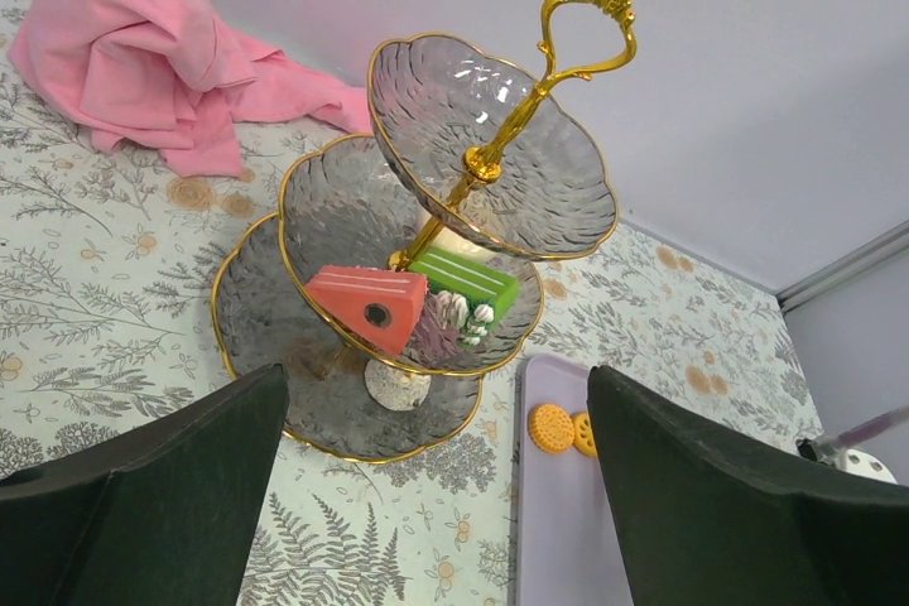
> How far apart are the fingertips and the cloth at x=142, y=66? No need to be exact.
Something like 42 cm.
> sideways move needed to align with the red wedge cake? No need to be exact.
Maybe 4 cm left.
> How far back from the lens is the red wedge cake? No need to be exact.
Estimated at 32 cm.
